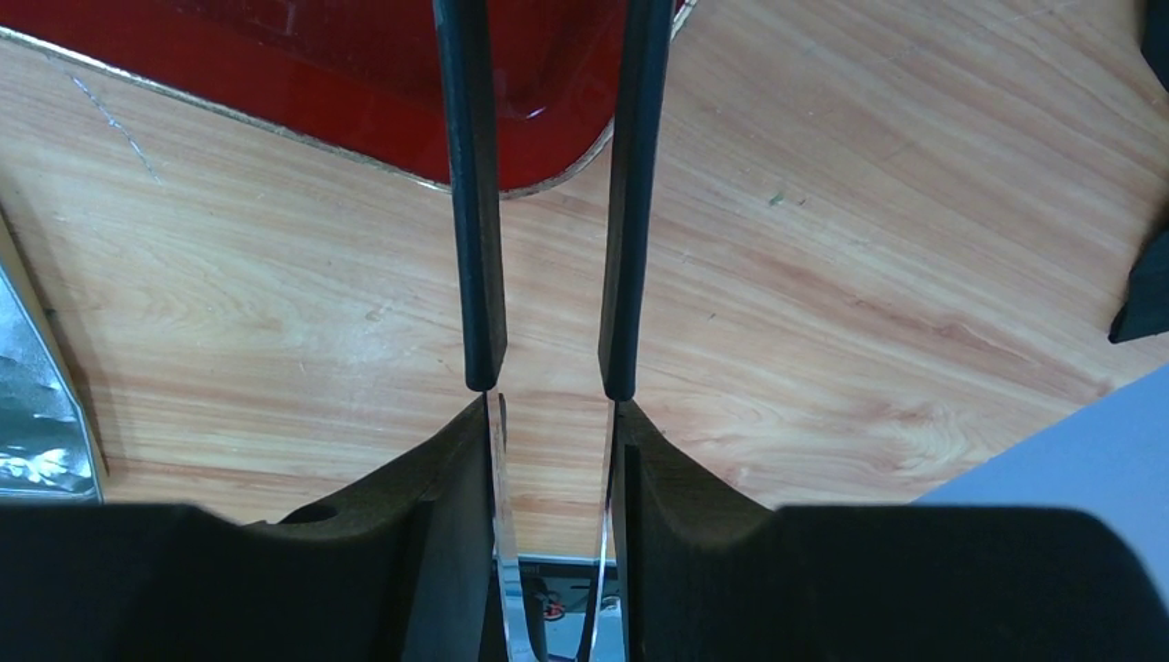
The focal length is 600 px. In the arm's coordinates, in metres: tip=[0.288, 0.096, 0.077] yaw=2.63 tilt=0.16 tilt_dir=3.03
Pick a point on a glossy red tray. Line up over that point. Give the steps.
Glossy red tray: at (323, 65)
Going straight down, the gripper lands at: (534, 254)
Error right in the picture ~ -0.045 m
Error up in the picture ~ 0.066 m
Picture right, in the arm's axes = (cos(yaw), sin(yaw)) = (cos(2.63), sin(2.63)) = (-0.872, 0.490)
Picture up, in the arm's axes = (-sin(yaw), cos(yaw)) = (-0.490, -0.872)
Move = error right * picture right + error up * picture up = -0.045 * (-0.872, 0.490) + 0.066 * (-0.490, -0.872) = (0.007, -0.080) m
Goal = tip + move = (0.288, 0.096) + (0.007, -0.080) = (0.295, 0.016) m
Length of the move = sqrt(0.007**2 + (-0.080)**2) = 0.080 m
Lined up already (within 0.02 m)? 0.080 >= 0.02, so no
